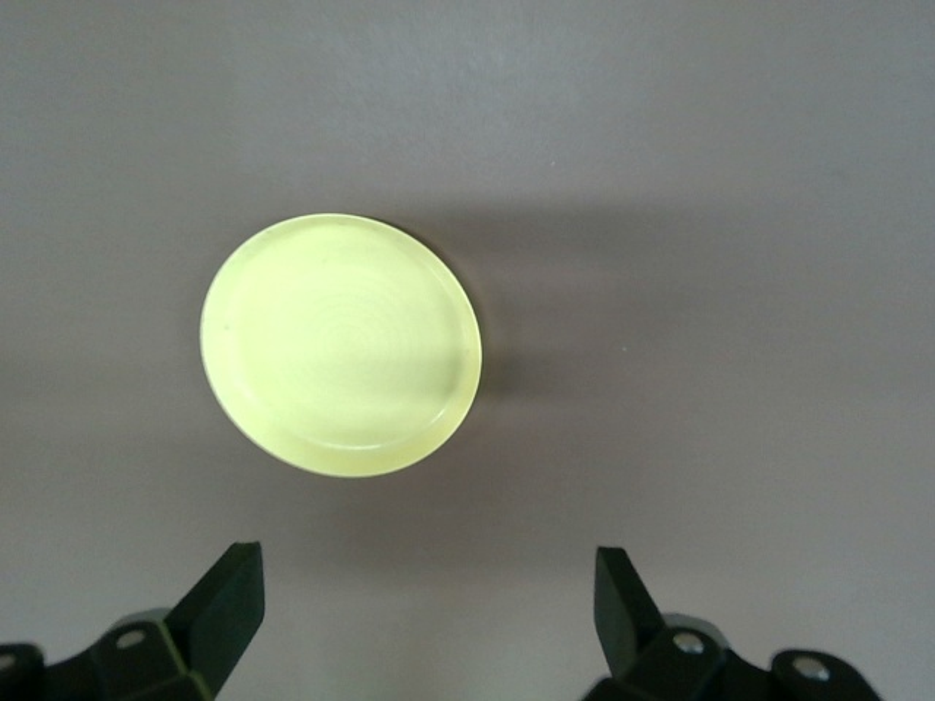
Q1. What planar move lines the claw up with the yellow plate at [344, 346], no forward motion? No need to be exact.
A1. 7 centimeters left and 4 centimeters up to line up with the yellow plate at [344, 346].

Q2. tcp to the yellow plate at [344, 346] along the approach axis, how far
No need to be exact.
A2. 23 centimeters in the pointing direction.

